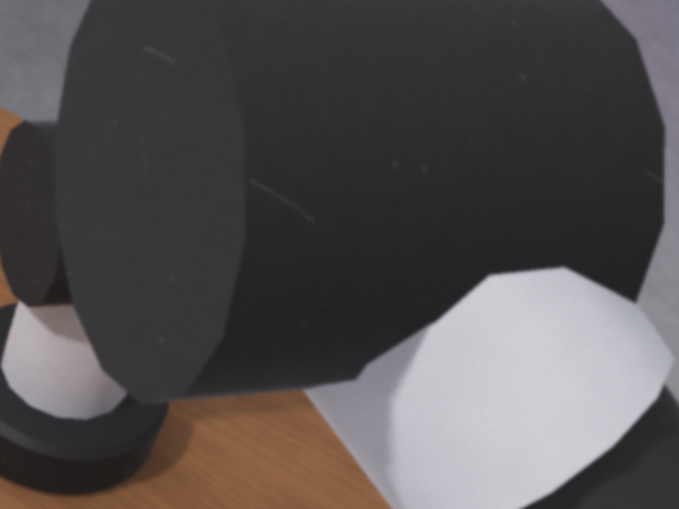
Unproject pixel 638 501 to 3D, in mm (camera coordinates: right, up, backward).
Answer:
(60, -50, -339)

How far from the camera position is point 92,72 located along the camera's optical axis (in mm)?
345

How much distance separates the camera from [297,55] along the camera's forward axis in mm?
301

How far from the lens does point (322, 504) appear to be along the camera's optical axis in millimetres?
914

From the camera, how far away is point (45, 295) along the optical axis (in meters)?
0.764

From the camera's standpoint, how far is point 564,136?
0.326m

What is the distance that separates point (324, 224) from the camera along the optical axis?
0.980 feet

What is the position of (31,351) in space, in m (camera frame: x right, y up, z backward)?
(-0.155, -0.049, -0.830)

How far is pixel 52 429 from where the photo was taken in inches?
32.99

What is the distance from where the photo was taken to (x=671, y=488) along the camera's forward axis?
343mm

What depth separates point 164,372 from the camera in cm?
32.0

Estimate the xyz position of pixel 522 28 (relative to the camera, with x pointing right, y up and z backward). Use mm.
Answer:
(36, 45, -333)
